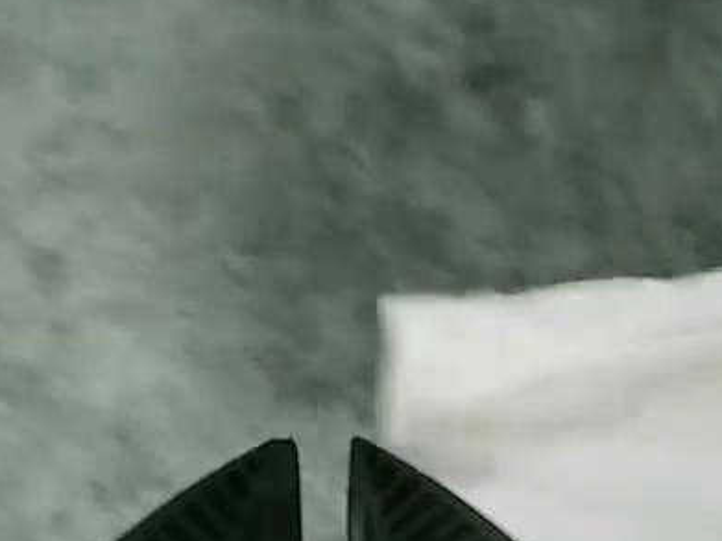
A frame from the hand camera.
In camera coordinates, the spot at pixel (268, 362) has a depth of 132 millimeters.
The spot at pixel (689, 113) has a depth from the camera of 124 millimeters.
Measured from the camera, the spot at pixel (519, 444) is 134 millimeters away.
